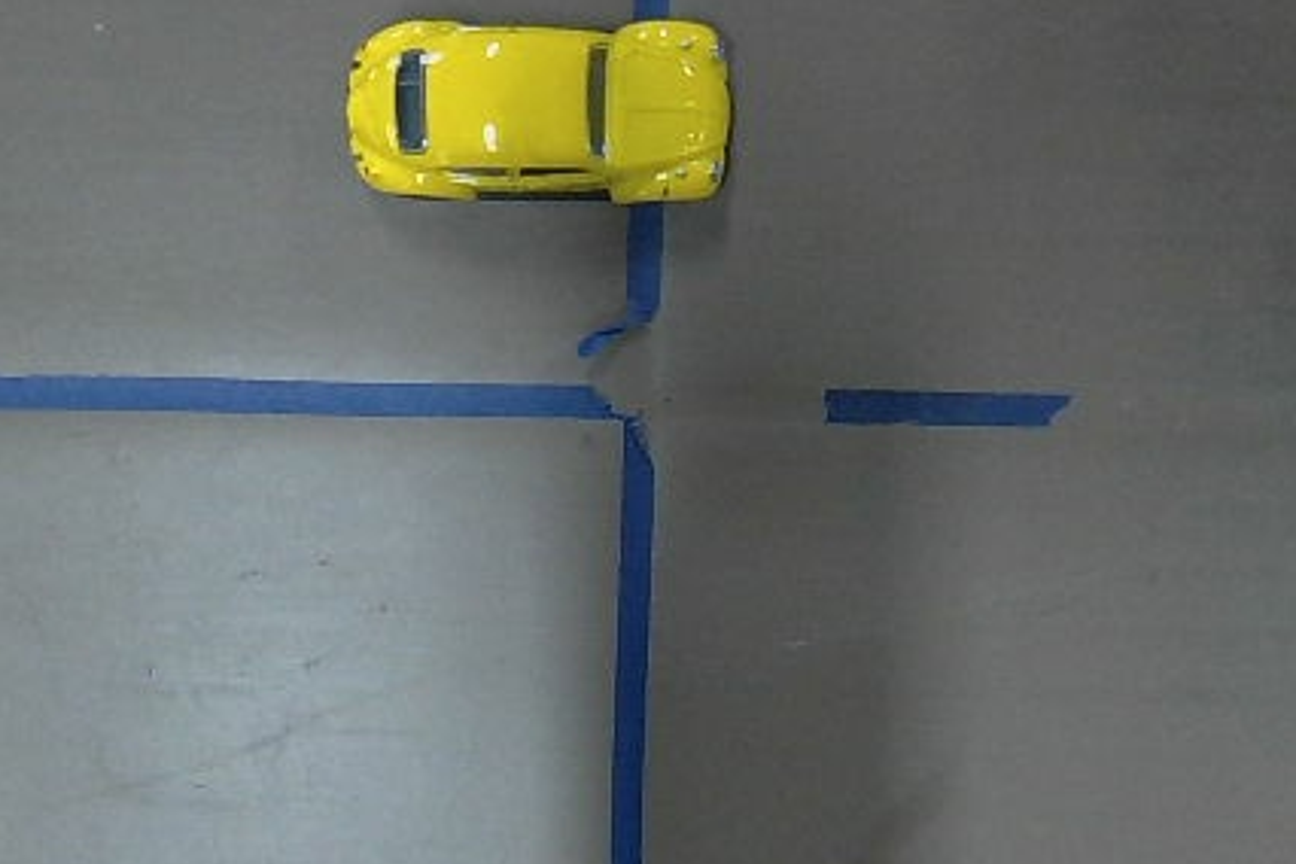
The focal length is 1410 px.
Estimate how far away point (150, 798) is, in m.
0.453
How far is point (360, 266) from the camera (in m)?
0.420
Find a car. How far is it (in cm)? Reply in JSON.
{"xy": [466, 111], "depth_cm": 37.5}
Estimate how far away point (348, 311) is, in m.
0.422
